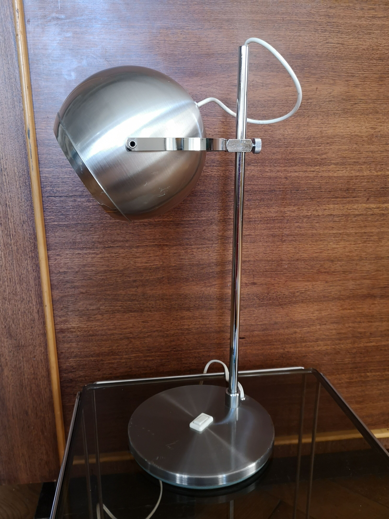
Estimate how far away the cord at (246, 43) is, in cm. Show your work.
Endpoints: (254, 37), (198, 107)
Physical size: about 10.9 cm
Apparent size = sqrt((254 - 198)^2 + (107 - 37)^2) = 90 px
Focal length: about 400 px
Distance = focal length * physical size / apparent size = 400 * 10.9 / 90 = 48.4 cm
